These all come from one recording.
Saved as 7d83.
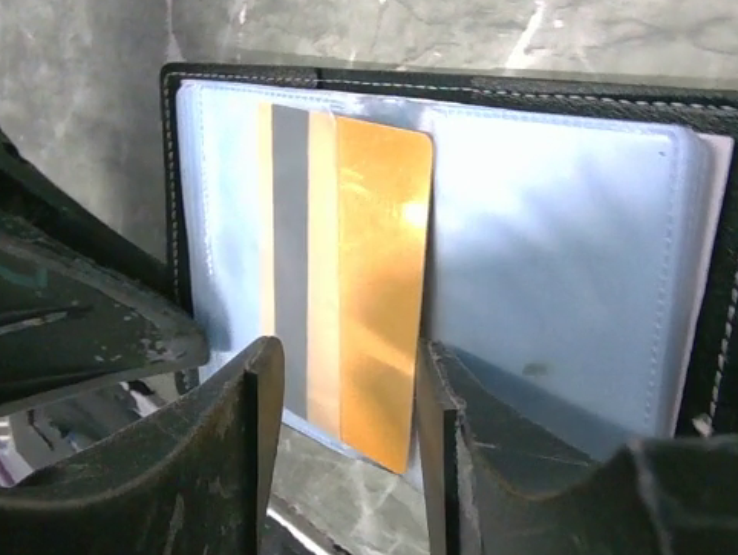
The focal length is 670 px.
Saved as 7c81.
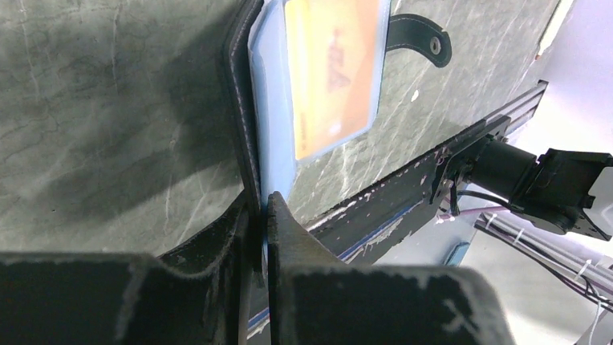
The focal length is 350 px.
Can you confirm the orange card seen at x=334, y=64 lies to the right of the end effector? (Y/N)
Y
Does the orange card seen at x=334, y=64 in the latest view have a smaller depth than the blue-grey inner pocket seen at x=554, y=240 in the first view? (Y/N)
N
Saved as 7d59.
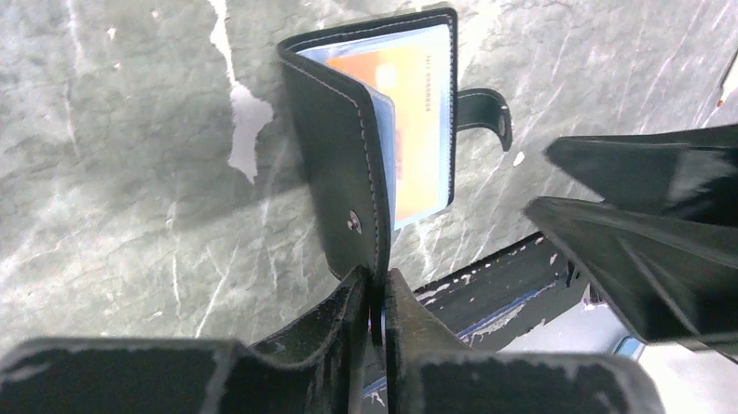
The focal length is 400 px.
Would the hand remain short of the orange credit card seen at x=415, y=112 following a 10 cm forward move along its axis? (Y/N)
N
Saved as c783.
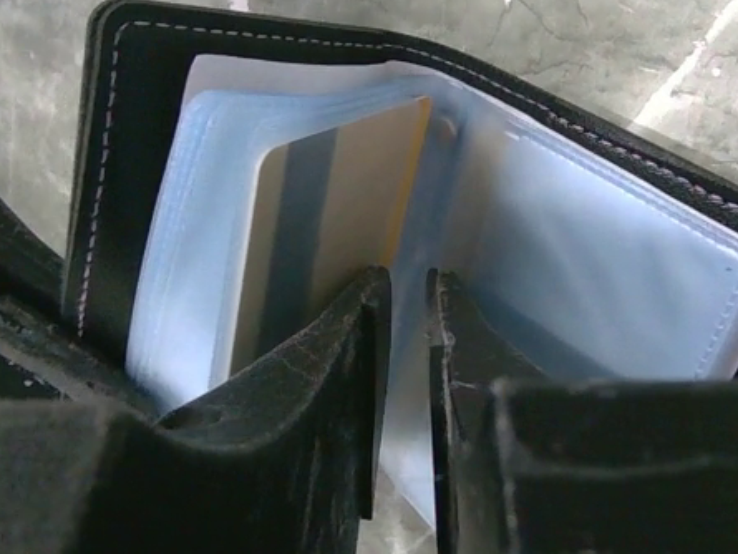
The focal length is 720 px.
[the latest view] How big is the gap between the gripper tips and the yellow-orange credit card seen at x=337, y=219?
2.6 cm
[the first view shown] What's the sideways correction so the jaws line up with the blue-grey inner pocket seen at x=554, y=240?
4.0 cm right
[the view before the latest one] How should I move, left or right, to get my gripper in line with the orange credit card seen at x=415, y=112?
Right
